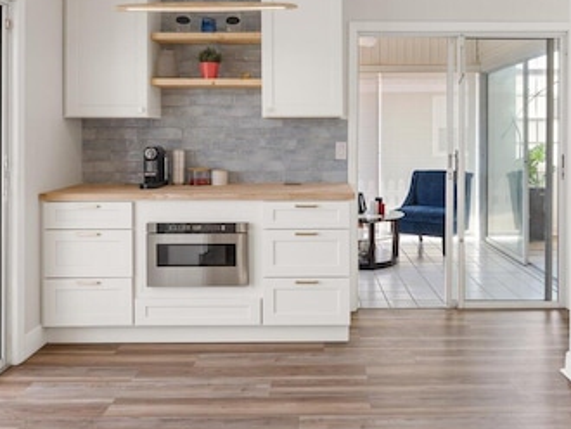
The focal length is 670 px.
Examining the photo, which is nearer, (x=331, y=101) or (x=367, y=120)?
(x=331, y=101)

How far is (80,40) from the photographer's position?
442 centimetres

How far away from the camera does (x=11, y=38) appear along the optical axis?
375 cm

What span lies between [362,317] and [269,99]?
168 centimetres

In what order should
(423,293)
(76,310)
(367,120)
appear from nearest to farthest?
(76,310) → (423,293) → (367,120)

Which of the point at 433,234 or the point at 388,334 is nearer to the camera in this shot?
the point at 388,334

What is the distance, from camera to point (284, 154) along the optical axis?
4.81 m

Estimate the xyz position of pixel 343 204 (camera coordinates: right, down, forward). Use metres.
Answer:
(0.36, -0.07, 4.16)

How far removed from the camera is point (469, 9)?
4.68 metres

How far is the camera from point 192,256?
421cm

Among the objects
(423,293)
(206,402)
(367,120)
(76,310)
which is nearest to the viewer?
(206,402)

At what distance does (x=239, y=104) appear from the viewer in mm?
4775

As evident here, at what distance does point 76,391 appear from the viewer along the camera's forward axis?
3.55 m

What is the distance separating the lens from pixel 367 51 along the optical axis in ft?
21.9

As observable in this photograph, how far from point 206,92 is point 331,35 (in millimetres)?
1026

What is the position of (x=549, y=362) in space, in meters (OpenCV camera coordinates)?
(1.50, 0.83, 3.82)

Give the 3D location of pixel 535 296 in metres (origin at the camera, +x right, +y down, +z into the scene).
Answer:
(1.88, 0.61, 4.99)

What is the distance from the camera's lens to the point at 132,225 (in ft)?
13.8

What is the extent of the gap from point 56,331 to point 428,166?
3.91 metres

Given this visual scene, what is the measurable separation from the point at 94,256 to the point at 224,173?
3.42ft

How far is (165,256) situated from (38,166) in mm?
942

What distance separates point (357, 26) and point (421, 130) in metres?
2.16
